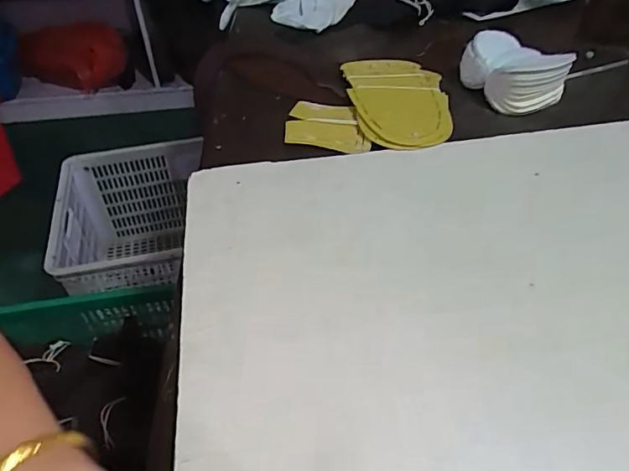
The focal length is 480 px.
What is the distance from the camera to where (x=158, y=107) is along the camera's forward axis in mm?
2018

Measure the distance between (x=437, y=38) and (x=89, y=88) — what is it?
181.0 centimetres

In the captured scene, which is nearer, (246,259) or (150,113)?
(246,259)

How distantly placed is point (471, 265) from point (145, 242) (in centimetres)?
132.1

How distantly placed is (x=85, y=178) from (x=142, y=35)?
0.943 metres

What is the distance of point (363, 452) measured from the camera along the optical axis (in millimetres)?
258

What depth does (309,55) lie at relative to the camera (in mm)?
640

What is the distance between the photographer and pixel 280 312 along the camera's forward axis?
313 mm

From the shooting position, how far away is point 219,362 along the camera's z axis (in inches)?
11.42

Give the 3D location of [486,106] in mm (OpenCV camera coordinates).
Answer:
(187, -140, 524)

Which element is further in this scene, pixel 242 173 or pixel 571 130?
pixel 571 130

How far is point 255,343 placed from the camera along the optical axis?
0.985 ft

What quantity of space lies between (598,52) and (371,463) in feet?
2.021

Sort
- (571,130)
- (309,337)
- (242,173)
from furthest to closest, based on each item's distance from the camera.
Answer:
(571,130), (242,173), (309,337)

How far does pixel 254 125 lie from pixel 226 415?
1.268 feet

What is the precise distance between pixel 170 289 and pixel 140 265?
0.120 m

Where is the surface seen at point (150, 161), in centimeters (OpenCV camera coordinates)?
(-44.8, -20.3, 131.4)

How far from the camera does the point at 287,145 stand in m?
0.460

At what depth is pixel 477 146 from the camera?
45.6 cm

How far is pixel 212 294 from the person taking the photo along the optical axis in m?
0.325

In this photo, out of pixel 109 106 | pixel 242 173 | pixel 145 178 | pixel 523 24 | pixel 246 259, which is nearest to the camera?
pixel 246 259

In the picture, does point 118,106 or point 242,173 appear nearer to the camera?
point 242,173

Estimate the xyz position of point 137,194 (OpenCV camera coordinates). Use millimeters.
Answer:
(-511, -120, 1384)
